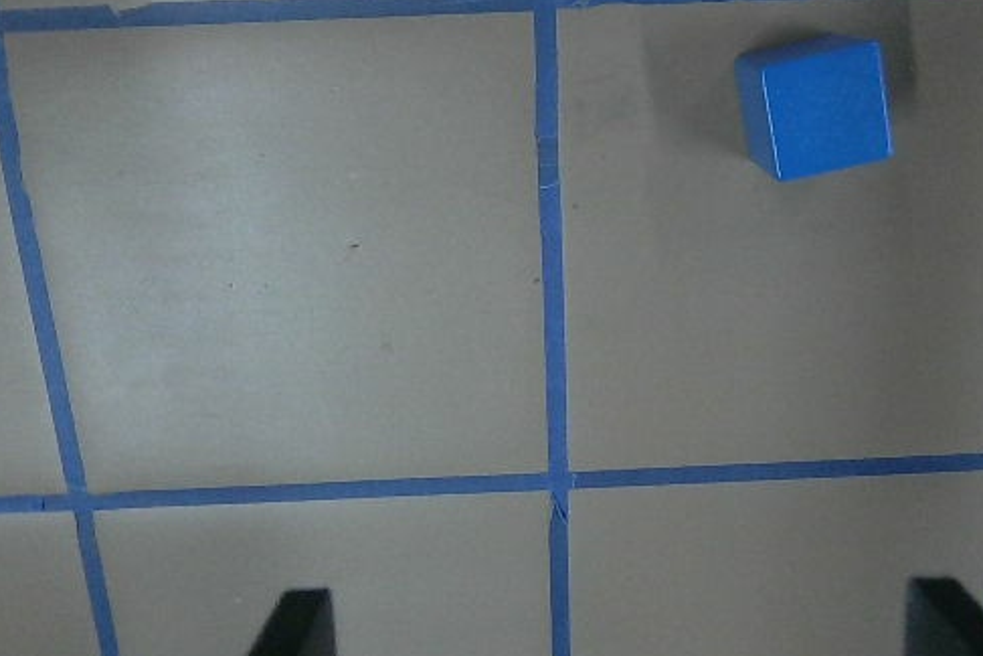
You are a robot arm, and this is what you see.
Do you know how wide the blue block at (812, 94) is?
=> 0.059 meters
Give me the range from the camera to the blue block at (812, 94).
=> 0.381 meters
